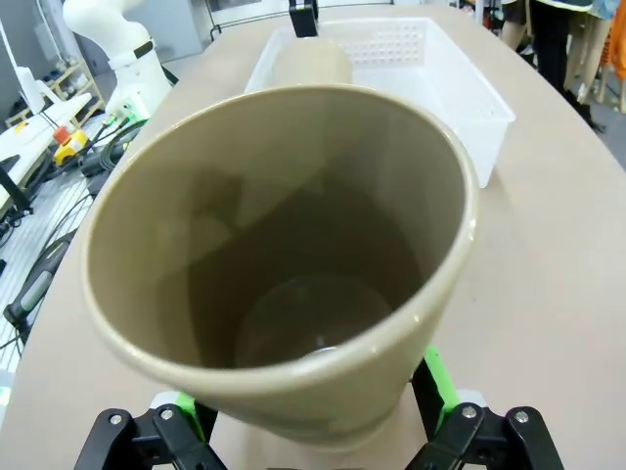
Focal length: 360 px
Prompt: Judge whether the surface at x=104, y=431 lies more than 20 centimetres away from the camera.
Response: Nope.

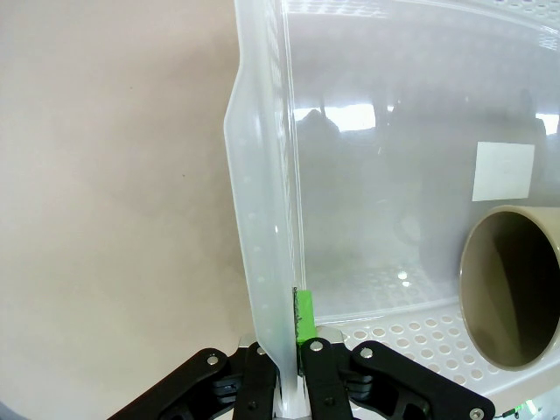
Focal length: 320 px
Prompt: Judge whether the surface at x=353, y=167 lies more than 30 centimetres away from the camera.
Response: Nope.

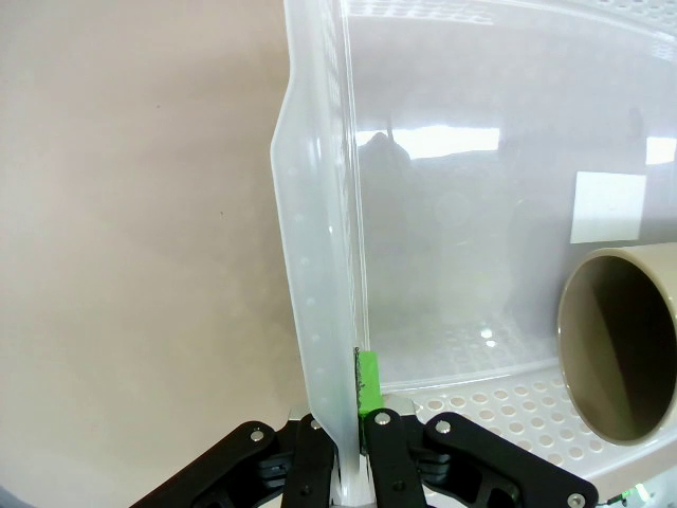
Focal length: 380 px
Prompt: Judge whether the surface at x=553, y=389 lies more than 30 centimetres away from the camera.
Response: Nope.

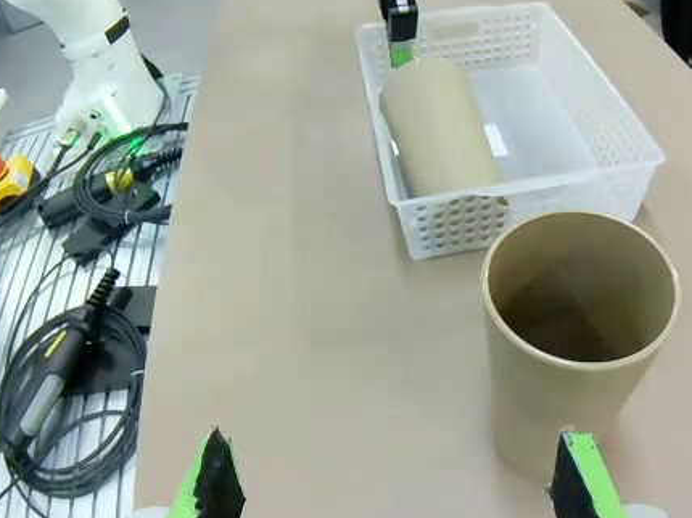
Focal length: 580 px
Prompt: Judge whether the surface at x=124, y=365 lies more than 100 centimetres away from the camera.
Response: Nope.

